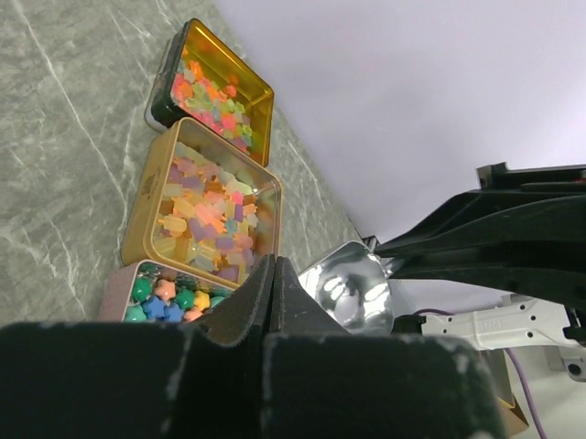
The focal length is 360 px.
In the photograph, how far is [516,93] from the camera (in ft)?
1.950

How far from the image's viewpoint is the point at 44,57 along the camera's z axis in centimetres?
36.8

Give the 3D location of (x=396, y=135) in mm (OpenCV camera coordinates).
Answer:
(207, -170, 705)

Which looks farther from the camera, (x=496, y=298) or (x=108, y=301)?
(x=496, y=298)

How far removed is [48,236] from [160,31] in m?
0.344

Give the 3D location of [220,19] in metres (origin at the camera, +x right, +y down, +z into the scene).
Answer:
(-0.129, -0.363, 0.638)

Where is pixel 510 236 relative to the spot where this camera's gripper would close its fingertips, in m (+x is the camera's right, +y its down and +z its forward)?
(0.121, -0.010, 0.038)

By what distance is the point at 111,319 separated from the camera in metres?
0.317

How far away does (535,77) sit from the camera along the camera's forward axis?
0.573 meters

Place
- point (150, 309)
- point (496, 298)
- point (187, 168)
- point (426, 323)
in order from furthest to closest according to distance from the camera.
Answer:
point (496, 298) > point (426, 323) > point (187, 168) > point (150, 309)

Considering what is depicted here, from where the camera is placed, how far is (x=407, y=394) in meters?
0.030

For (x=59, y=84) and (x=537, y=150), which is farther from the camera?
(x=537, y=150)

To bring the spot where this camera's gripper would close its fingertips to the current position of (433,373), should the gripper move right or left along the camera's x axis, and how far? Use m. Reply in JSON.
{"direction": "right", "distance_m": 0.018}

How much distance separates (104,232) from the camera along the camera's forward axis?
36.5 cm

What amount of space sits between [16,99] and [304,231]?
17.38 inches

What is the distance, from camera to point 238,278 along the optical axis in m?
0.466

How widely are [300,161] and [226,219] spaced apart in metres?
0.275

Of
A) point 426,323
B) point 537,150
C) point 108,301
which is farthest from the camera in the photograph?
point 537,150

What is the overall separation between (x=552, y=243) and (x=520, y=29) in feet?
1.700

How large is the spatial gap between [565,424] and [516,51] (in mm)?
1214

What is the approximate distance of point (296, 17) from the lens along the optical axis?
2.106ft

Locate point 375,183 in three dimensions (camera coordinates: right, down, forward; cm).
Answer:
(18.3, -8.4, 78.3)

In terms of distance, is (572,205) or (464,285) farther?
(464,285)

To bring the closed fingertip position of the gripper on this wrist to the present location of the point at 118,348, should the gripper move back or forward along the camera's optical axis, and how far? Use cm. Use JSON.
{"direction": "back", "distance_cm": 11.7}

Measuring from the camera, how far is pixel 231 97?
0.579 meters

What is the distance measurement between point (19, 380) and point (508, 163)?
2.544 ft

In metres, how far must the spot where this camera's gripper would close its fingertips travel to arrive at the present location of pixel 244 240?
0.355
